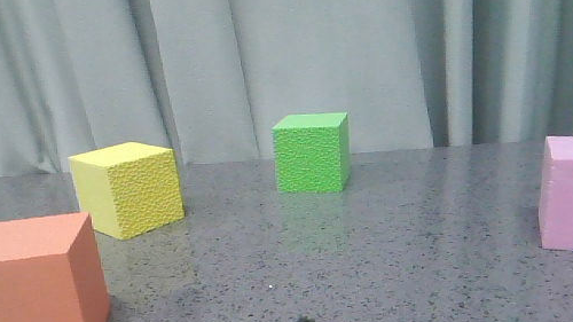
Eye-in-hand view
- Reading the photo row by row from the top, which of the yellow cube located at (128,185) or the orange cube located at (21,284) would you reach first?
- The yellow cube
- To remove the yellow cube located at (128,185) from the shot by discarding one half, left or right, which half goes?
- Left
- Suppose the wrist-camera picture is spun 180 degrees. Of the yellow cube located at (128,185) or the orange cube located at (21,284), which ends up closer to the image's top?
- The orange cube
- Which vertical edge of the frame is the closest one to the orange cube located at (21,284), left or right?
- Left
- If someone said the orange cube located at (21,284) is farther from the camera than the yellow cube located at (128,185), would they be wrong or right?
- Wrong
